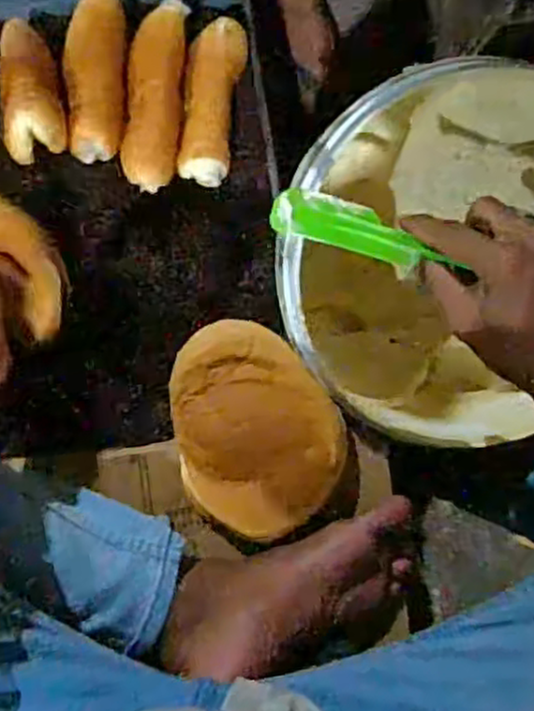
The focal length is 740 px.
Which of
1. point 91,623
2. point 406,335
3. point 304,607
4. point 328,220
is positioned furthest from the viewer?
point 406,335

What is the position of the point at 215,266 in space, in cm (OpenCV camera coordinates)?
(-4.5, -7.9, 66.1)

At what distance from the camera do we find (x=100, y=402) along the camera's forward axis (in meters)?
0.648

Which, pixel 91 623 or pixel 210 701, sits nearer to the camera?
pixel 210 701

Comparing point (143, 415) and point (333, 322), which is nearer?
point (143, 415)

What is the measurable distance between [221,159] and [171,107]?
0.062 metres

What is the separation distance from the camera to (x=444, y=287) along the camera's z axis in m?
0.464

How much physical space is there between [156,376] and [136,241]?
0.387 ft

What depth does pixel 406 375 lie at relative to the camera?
0.726 meters

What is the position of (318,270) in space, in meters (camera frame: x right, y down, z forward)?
(0.051, -0.085, 0.741)

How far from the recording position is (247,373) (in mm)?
612

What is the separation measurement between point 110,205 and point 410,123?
26.6cm

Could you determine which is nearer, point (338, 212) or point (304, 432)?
point (338, 212)

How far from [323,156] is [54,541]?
0.359 meters

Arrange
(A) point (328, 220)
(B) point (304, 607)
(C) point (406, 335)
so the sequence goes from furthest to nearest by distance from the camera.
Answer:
1. (C) point (406, 335)
2. (B) point (304, 607)
3. (A) point (328, 220)

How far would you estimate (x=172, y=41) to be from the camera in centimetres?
64.1

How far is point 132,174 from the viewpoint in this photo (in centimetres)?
64.1

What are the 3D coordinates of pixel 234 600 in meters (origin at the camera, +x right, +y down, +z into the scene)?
(-0.027, 0.206, 0.622)

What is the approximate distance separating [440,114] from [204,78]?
202mm

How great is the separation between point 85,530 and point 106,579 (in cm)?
4.1

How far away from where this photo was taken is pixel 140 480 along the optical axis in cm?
63.7

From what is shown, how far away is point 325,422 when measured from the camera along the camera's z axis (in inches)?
24.17

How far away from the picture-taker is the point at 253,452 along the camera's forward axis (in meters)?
0.608
